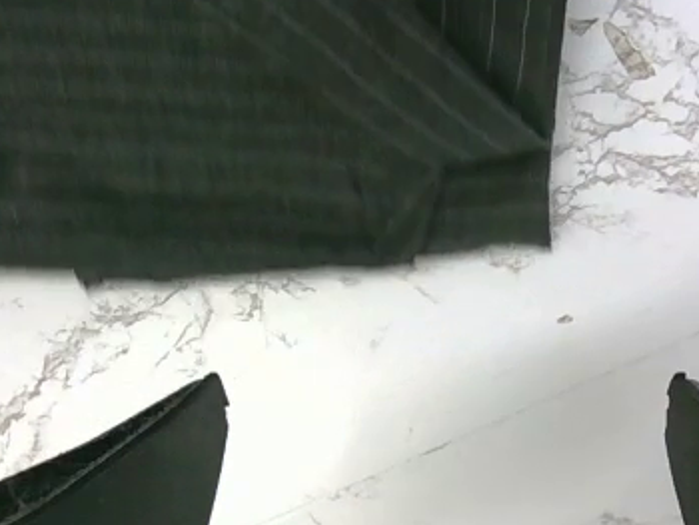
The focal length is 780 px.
Q1. Has the spot at pixel (646, 100) got more than 0.22 meters of space between it and the camera? Write 1 for yes and 0 for no.
A1. 1

Q2. Along the viewing direction, how far away is the spot at pixel (628, 504) (m)? Roughly is fine.
A2. The spot at pixel (628, 504) sits about 0.30 meters away.

Q3. Need depth of the spot at pixel (342, 110) from the camera. (in m) Roughly is fine.
A3. 0.27 meters from the camera.

Q4. What is the depth value of the spot at pixel (438, 228) (m)? Roughly is fine.
A4. It's 0.27 meters away.

Q5. How far is the spot at pixel (570, 504) from me, looking through this camera (m)? Roughly is fine.
A5. Its depth is about 0.30 meters.

Q6. Say the depth of the spot at pixel (668, 354). (in m) Roughly is fine.
A6. Somewhere near 0.30 meters.

Q7. Distance of the spot at pixel (220, 336) from the lens (m)? Roughly is fine.
A7. It's 0.31 meters away.

